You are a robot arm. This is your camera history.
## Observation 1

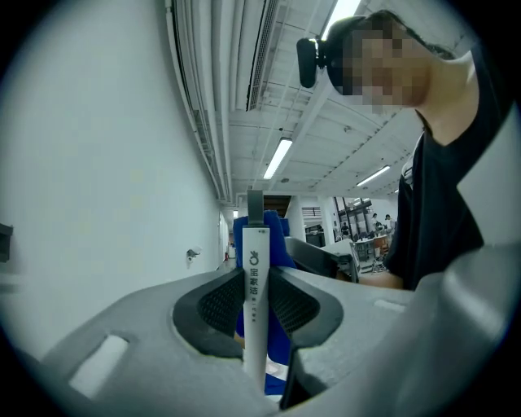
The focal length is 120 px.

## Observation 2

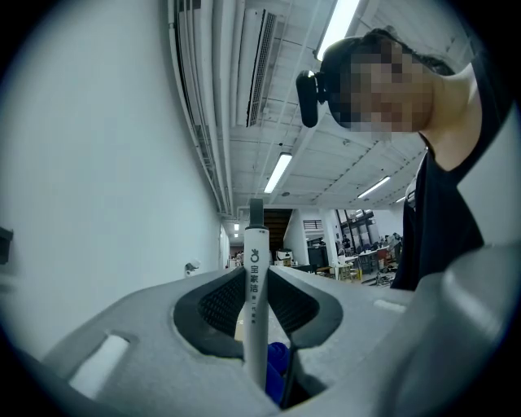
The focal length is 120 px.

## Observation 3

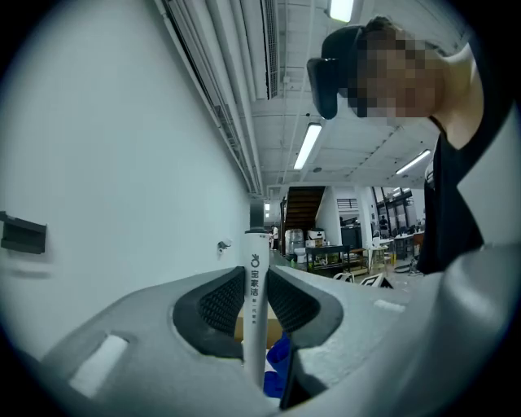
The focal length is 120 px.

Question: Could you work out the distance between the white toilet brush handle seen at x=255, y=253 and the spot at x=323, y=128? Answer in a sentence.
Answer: The distance is about 2.25 metres.

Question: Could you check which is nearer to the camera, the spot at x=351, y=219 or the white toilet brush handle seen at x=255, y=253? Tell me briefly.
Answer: The white toilet brush handle seen at x=255, y=253, I think.

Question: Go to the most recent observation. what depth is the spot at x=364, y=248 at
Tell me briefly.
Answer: About 2.68 metres.

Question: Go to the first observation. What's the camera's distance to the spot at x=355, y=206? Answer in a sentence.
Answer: The spot at x=355, y=206 sits about 4.41 metres away.

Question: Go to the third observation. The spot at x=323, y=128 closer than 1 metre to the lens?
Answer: No

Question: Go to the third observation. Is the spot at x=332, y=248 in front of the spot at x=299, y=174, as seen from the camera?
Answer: Yes

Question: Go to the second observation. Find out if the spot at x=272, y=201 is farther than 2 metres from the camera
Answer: Yes

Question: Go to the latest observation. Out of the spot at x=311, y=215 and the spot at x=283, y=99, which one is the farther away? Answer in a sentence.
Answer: The spot at x=311, y=215 is further away.

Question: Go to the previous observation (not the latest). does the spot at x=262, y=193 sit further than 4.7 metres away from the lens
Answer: No

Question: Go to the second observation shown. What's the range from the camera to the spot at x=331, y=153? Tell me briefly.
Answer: Close to 2.15 metres.

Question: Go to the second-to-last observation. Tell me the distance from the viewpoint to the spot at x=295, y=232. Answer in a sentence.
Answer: It's about 4.03 metres away.

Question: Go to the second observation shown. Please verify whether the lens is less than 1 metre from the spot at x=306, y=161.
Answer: No

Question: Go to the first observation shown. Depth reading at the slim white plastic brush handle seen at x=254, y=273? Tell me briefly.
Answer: Around 0.10 metres.

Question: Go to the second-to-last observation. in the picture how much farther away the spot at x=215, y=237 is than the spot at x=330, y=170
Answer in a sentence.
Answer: That's about 0.89 metres.

